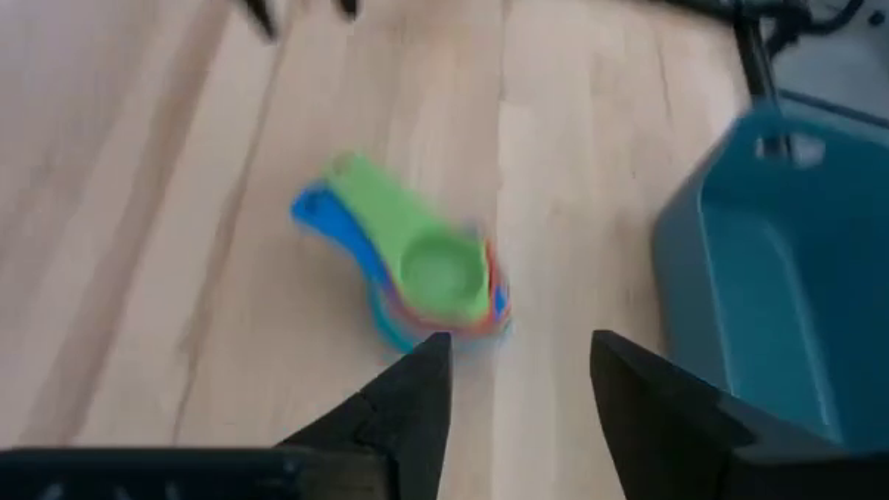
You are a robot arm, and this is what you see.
(1) Compute the distance between the fingertips and the teal basket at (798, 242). Answer in a sentence.
Solution: The teal basket lies roughly 44.7 centimeters from the fingertips.
